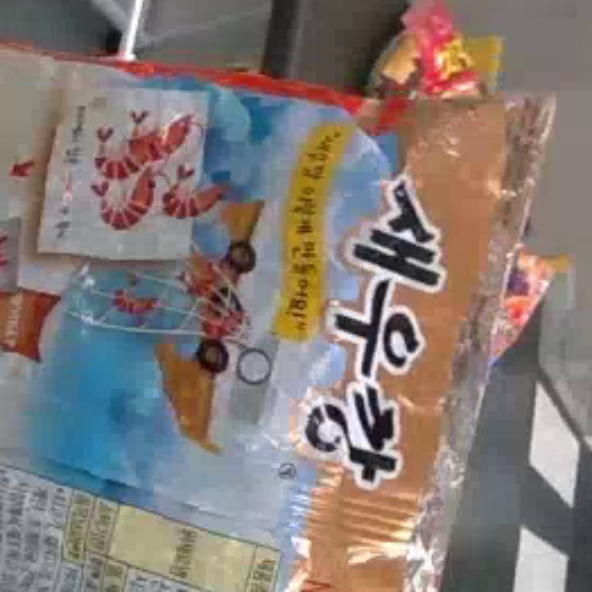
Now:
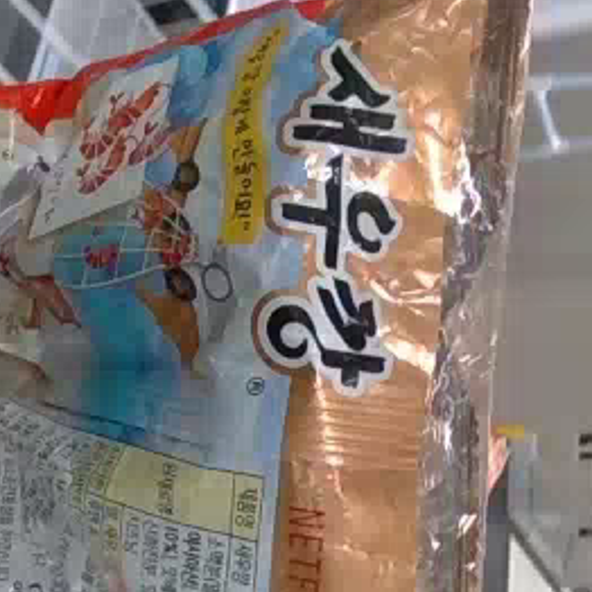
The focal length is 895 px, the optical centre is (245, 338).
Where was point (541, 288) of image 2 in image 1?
out of view
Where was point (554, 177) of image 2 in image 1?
out of view
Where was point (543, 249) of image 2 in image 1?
out of view
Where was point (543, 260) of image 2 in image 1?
out of view
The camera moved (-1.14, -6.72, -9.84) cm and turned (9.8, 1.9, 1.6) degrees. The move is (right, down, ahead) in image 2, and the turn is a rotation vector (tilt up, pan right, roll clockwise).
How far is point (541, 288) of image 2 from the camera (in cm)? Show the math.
Same point in image 1: out of view, so can't triangulate
Estimated depth ≈ 151.1 cm
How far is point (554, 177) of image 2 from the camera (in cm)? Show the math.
Same point in image 1: out of view, so can't triangulate
Estimated depth ≈ 148.6 cm
